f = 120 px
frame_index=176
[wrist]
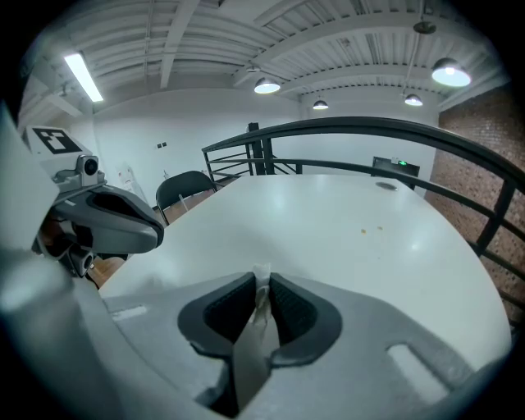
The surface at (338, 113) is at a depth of 3.437m.
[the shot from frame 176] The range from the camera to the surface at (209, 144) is 2.856m.
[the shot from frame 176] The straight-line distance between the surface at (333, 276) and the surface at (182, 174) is 1.076m.
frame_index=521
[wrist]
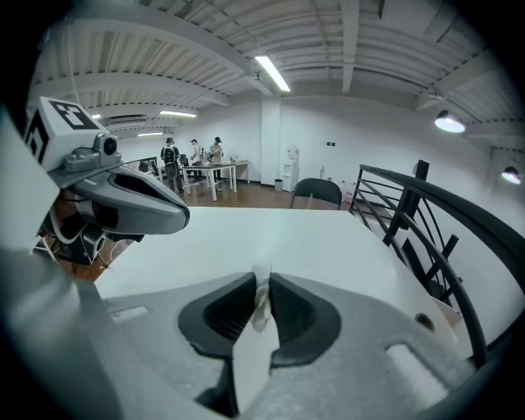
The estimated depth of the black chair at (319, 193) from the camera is 1.107m.
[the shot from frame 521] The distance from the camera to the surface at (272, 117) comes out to 2.904m.
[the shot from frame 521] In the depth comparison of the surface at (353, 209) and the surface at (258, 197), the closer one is the surface at (353, 209).
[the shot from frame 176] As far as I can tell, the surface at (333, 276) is 0.108m from the camera.
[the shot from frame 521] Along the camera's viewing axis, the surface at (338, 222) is 0.433m out.
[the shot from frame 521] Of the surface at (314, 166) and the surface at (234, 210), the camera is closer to the surface at (234, 210).
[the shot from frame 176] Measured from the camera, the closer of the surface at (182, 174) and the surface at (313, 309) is the surface at (313, 309).
